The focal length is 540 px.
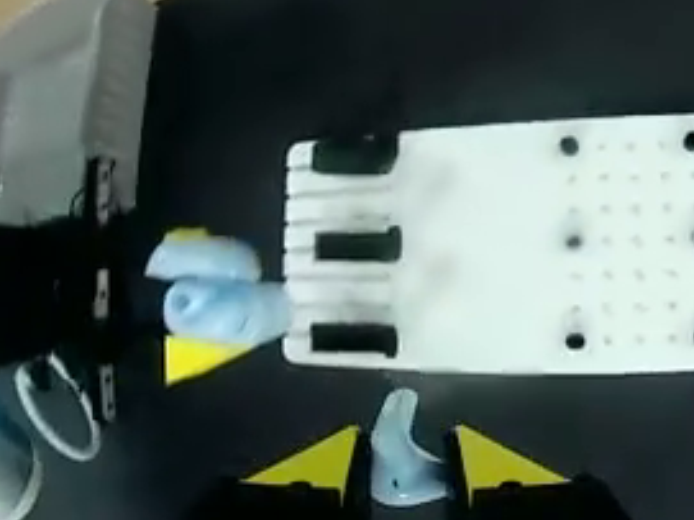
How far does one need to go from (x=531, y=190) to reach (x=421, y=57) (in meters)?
0.127

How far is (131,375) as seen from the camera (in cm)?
45.4

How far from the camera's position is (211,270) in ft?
0.662

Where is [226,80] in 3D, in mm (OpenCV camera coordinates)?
(-106, -150, 438)

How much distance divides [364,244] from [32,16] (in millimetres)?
473

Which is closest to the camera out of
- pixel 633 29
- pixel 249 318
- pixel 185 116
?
pixel 249 318

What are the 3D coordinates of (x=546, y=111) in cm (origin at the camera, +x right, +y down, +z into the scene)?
(12.7, -9.6, 32.4)

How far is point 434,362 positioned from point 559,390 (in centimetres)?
8.1

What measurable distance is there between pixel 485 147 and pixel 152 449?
14.70 inches

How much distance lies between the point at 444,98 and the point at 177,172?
0.236 metres

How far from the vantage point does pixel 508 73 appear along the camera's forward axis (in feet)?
1.103

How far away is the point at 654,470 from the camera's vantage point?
0.278 meters

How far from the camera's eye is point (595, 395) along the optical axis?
298 millimetres

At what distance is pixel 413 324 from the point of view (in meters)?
0.345

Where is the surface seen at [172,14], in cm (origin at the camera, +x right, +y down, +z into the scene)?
(-18.0, -23.9, 48.0)

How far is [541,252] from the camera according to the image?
0.313 meters

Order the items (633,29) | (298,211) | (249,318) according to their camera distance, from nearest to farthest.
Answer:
(249,318) < (633,29) < (298,211)

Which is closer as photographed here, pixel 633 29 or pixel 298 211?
pixel 633 29

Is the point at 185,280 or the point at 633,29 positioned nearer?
the point at 185,280

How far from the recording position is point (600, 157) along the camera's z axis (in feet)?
0.989

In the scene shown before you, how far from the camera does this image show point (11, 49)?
0.540 metres

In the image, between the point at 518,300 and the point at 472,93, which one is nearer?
the point at 518,300

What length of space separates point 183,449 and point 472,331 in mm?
266
